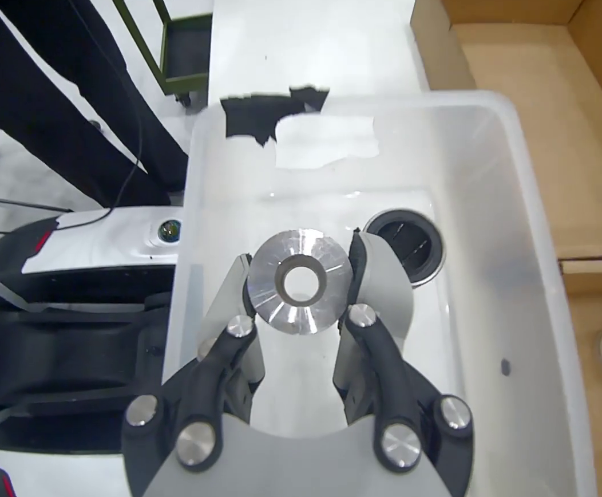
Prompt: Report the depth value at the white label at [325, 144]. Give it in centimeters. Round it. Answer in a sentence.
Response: From the lens, the white label at [325, 144] is about 20 centimeters away.

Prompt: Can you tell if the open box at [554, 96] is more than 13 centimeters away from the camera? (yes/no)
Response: yes

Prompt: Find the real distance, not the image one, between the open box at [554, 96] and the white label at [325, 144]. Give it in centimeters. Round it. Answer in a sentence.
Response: Taking depth into account, the open box at [554, 96] and the white label at [325, 144] are 28 centimeters apart.

